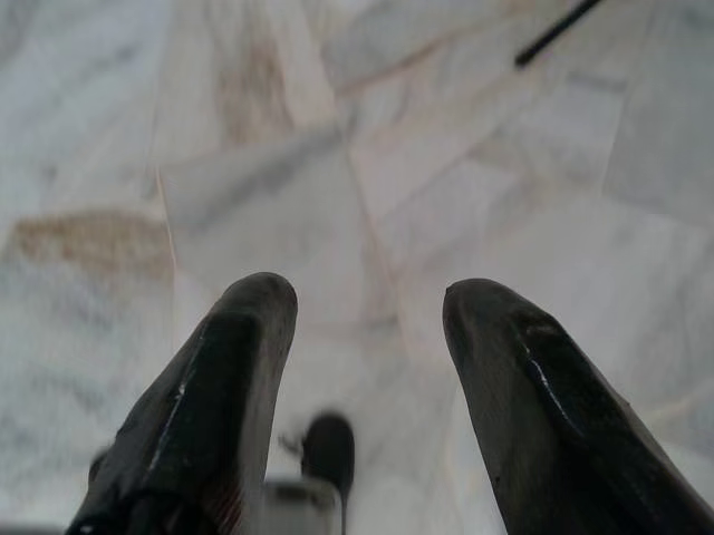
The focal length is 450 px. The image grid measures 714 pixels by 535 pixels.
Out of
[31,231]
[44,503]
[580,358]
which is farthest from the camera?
[31,231]

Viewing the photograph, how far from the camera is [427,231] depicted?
0.705 meters

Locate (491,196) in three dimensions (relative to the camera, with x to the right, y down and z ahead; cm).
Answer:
(21.8, -10.9, 72.1)

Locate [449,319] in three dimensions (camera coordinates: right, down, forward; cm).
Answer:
(2.1, 1.3, 10.4)

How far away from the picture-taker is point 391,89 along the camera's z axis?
2.601ft

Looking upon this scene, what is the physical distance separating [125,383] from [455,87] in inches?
29.08

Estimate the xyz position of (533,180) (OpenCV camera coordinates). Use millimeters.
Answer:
(294, -140, 738)

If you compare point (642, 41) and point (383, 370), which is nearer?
point (383, 370)

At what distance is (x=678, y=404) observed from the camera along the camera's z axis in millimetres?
626

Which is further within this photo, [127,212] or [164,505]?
[127,212]

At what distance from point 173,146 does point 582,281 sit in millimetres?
710

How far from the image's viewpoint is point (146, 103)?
2.673ft

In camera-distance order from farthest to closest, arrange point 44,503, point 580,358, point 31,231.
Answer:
1. point 31,231
2. point 44,503
3. point 580,358

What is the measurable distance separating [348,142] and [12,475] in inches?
28.35

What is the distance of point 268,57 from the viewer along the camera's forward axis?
2.663ft

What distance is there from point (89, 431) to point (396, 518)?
467 mm

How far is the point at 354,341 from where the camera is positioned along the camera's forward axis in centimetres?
67.2

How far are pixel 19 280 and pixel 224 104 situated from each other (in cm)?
44.8

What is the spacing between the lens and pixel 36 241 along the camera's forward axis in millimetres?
747

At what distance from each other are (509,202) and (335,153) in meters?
0.296

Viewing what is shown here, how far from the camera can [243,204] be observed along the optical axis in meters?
0.734

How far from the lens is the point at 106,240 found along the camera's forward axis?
28.98 inches
